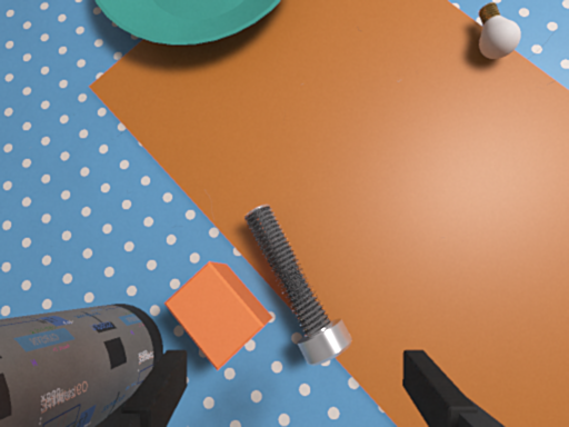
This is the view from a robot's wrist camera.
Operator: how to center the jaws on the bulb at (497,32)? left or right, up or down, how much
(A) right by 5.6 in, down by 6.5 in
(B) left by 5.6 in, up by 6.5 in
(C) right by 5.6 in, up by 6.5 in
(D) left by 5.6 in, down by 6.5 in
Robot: C
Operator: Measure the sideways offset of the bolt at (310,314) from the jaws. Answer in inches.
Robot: right by 0.5 in
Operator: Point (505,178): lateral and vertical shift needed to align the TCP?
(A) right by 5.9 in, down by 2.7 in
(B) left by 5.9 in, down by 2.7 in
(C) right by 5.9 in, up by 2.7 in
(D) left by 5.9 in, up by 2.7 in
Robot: C
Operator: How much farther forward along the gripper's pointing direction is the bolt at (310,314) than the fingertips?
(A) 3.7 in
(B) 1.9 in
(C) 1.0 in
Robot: A
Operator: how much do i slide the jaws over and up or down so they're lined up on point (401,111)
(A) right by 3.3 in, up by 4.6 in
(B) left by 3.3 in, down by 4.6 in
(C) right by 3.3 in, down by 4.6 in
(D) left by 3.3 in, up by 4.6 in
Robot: A
